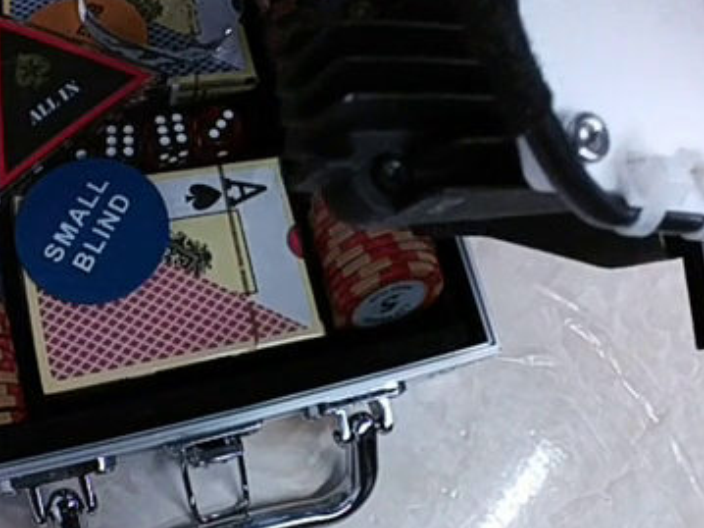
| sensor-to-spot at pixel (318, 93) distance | 8.9 cm. |
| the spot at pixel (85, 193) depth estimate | 20.6 cm. |
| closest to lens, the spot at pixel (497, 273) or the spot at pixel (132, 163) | The spot at pixel (132, 163). |
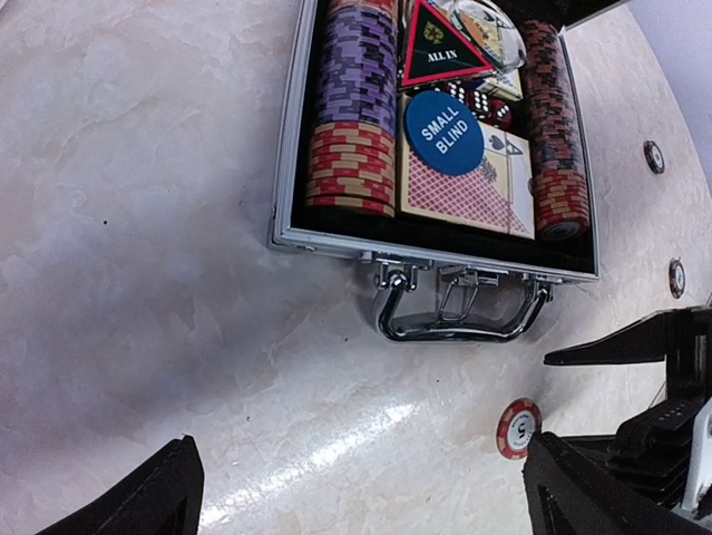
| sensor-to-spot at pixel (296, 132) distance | 15.7 cm. |
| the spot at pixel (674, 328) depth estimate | 14.7 cm. |
